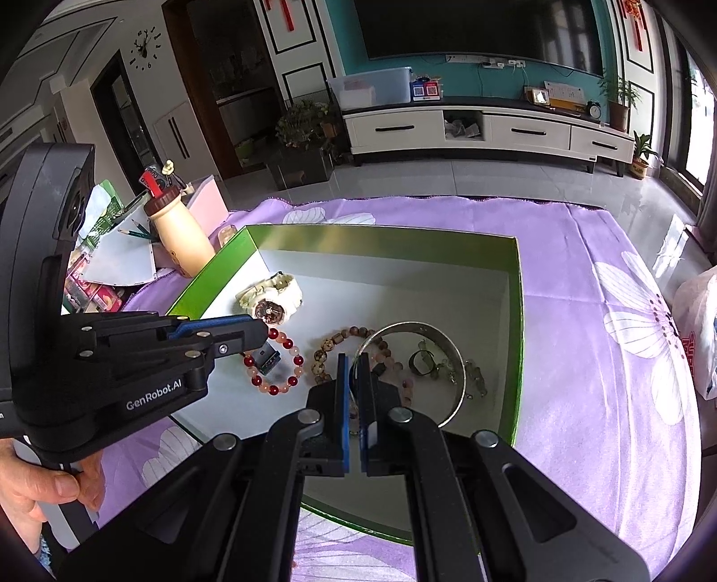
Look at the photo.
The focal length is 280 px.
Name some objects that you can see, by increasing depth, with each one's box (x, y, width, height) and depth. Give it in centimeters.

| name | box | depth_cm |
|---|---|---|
| brown bead bracelet | [311, 326, 103, 77] | 21.5 |
| green box | [170, 224, 353, 318] | 23.1 |
| beige bottle | [144, 186, 71, 92] | 34.7 |
| white tv cabinet | [343, 99, 291, 77] | 122.6 |
| clear plastic storage bin | [328, 67, 83, 44] | 126.7 |
| green potted plant | [268, 99, 65, 91] | 153.9 |

